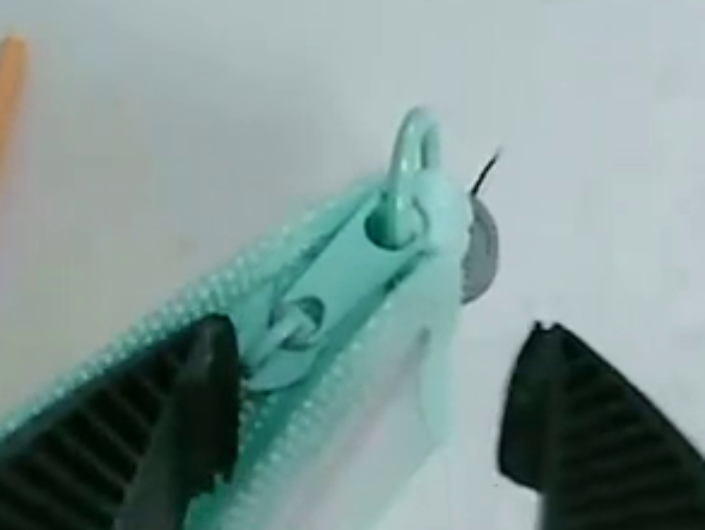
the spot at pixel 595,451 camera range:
4 in.
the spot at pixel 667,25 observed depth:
13 in.
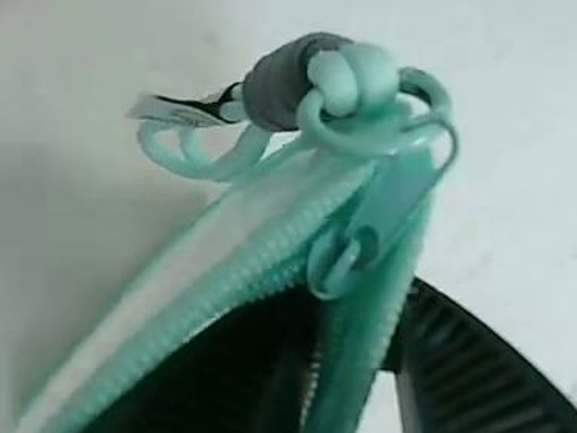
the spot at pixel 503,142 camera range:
13 in.
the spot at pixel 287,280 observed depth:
5 in.
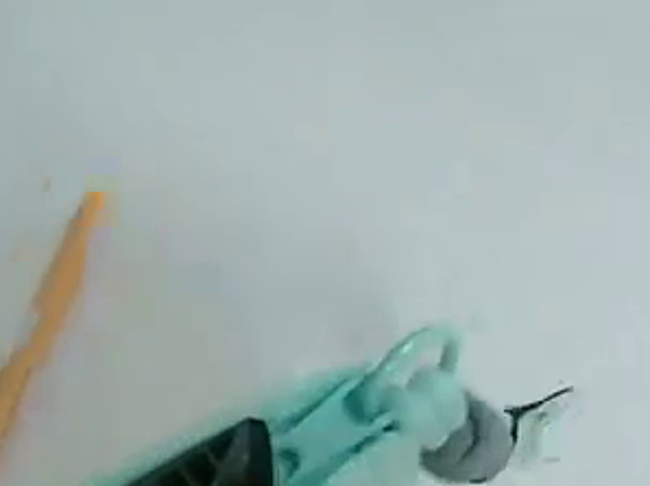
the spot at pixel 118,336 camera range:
14 in.
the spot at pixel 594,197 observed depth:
14 in.
